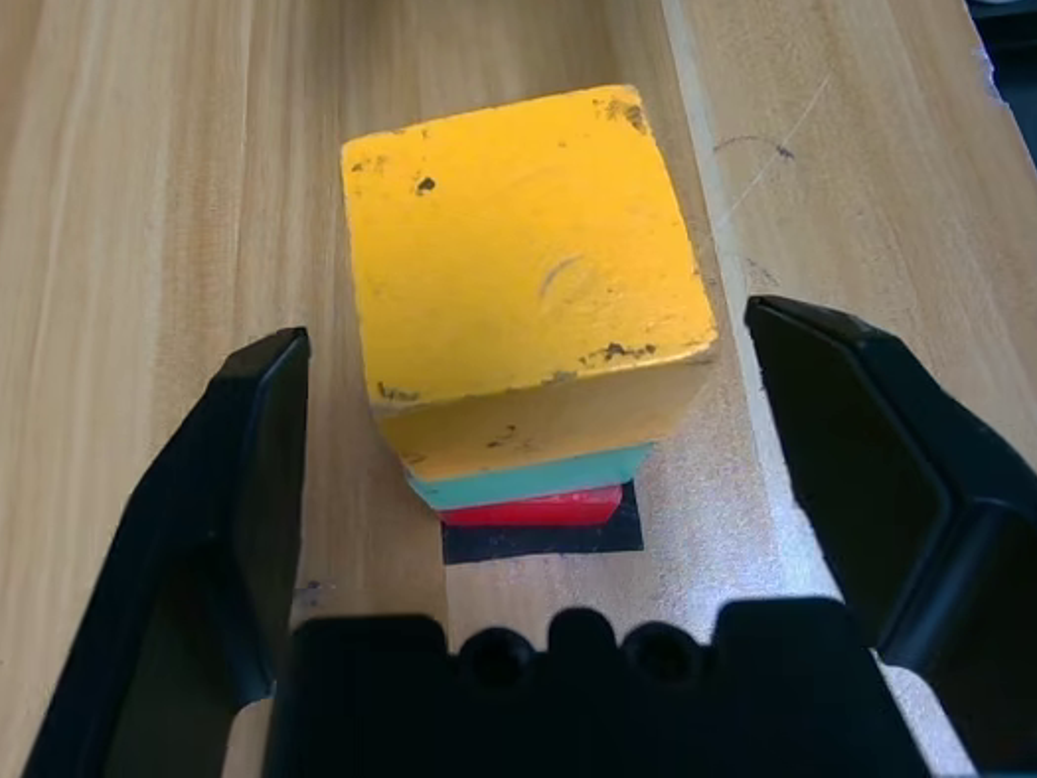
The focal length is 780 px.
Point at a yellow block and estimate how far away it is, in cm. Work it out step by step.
Pixel: (538, 324)
Edges: (360, 316), (691, 250)
Apparent size = sqrt((691 - 360)^2 + (316 - 250)^2) = 338 px
Real size: about 4.2 cm
Depth = focal length * real size / apparent size = 780 * 4.2 / 338 = 9.7 cm
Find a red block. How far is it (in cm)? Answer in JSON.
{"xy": [573, 510], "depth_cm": 17.0}
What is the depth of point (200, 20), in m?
0.267
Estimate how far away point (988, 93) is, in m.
0.227
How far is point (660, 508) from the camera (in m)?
0.192
